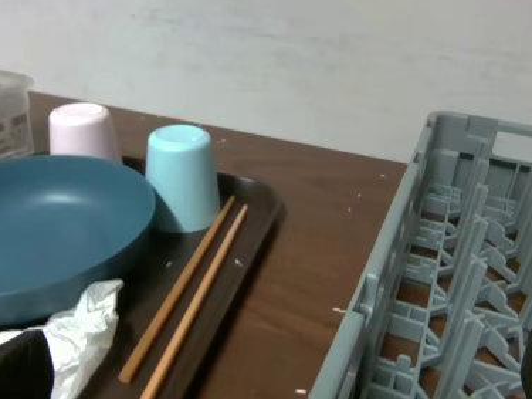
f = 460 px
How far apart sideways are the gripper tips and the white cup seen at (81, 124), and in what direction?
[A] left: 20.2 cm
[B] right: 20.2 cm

[A]

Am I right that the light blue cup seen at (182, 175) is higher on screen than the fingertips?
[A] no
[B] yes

[B]

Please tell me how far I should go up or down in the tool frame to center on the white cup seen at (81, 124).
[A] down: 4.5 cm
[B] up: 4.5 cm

[A]

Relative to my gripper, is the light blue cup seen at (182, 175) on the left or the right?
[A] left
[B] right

[A]

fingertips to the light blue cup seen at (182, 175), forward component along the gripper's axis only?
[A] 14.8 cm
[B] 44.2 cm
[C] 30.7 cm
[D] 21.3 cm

[C]

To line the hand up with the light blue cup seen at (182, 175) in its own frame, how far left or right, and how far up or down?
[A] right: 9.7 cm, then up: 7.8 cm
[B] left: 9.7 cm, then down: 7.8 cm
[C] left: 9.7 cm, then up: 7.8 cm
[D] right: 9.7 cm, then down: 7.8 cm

[B]

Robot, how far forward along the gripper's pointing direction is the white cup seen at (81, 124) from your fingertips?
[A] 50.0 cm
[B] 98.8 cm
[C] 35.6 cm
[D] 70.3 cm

[C]

